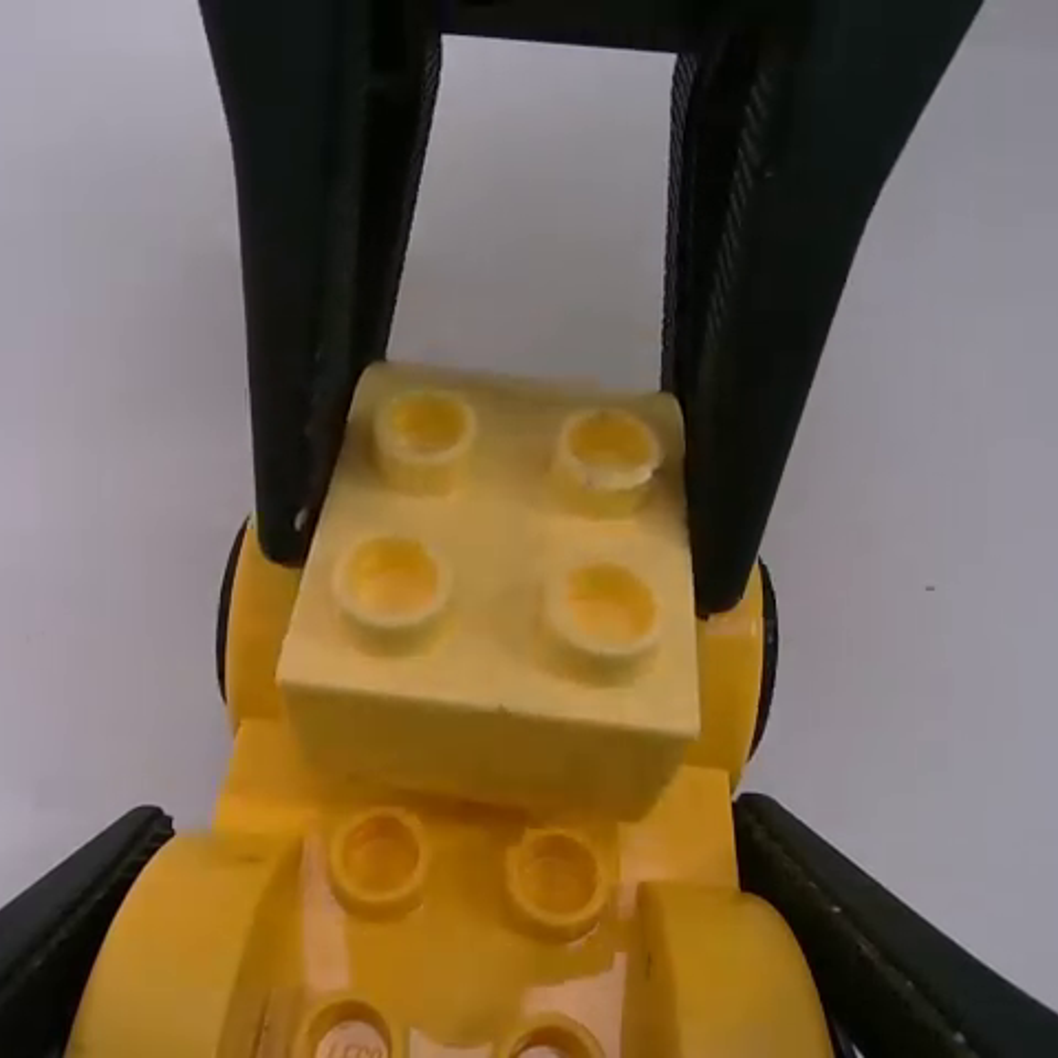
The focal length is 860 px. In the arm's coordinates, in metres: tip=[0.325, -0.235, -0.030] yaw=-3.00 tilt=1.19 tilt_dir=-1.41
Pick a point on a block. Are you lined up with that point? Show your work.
Block: pixel (490, 649)
Where the gripper would land if lowered straight down: (446, 849)
Offset right in the picture ≈ 0.005 m
Offset up in the picture ≈ 0.000 m
Picture right, in the arm's axes = (cos(yaw), sin(yaw)) = (cos(-3.00), sin(-3.00)) = (-0.990, -0.141)
Picture up, in the arm's axes = (-sin(yaw), cos(yaw)) = (0.141, -0.990)
Move = offset right · picture right + offset up · picture up = 0.005 · (-0.990, -0.141) + 0.000 · (0.141, -0.990) = (-0.005, -0.001) m
Goal = tip + move = (0.325, -0.235) + (-0.005, -0.001) = (0.320, -0.236) m
Length of the move = √((-0.005)² + (-0.001)²) = 0.005 m
Lined up (within 0.02 m)? 0.005 < 0.02, so yes
